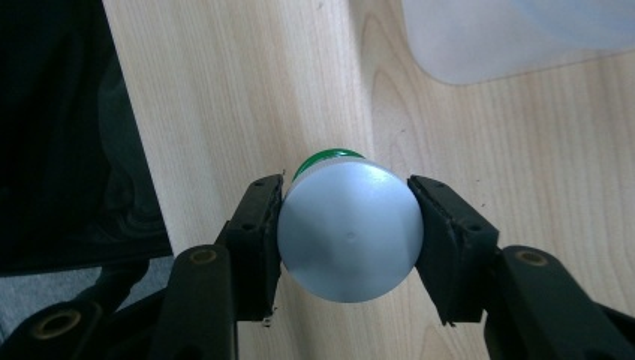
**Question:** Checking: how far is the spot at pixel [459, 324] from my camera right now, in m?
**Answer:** approx. 0.19 m

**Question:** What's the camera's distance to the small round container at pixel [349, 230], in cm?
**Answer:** approx. 9 cm

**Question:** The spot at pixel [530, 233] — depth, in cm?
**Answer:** approx. 18 cm

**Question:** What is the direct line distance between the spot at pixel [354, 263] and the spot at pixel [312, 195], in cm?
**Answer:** approx. 2 cm

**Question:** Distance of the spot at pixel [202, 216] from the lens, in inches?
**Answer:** approx. 7 in

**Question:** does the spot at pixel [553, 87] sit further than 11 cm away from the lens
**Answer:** yep

